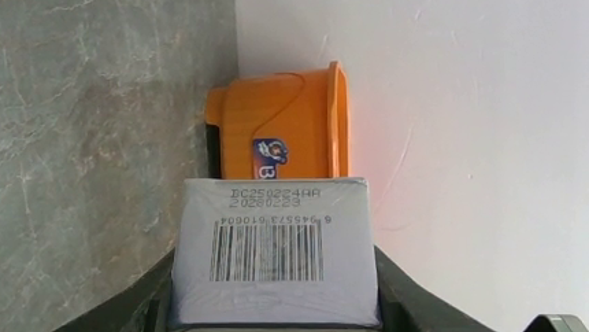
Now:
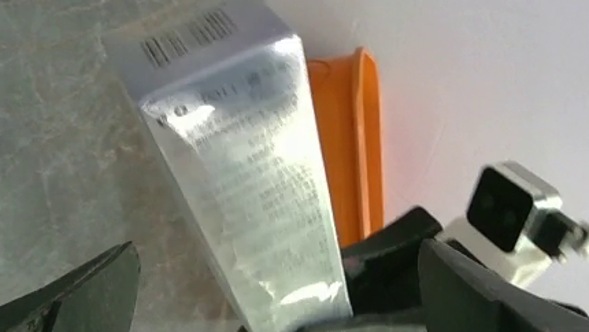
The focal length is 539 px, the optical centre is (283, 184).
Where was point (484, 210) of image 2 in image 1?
moved
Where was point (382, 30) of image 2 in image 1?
[352, 46]
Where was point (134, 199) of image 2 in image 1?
[111, 208]
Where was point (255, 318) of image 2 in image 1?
moved
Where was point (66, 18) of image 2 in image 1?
[50, 18]
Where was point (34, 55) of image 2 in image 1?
[18, 54]
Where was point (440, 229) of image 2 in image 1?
moved
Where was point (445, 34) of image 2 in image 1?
[413, 53]
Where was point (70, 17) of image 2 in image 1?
[54, 17]
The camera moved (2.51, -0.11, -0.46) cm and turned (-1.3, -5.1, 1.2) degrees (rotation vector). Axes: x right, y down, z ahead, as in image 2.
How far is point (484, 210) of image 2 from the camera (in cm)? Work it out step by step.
Match in image 1: it moved, so can't triangulate
Estimated depth ~ 31.9 cm
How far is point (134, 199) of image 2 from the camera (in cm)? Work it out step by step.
Match in image 1: (111, 208)
Lens distortion: small
Corrected for the turn = (111, 208) rotated by (1.3, 5.1, -1.2) degrees = (163, 198)
Disparity in x = 163 - 134 = 29 px
Pixels from centre = 163 - 283 = -120 px
Depth = (focal length * move right - pixels from centre * move ahead) / disparity = (539 * 2.51 - (-120) * (-0.46)) / 29 = (1352.89 - 55.2) / 29 = 1297.69 / 29 = 44.7 cm
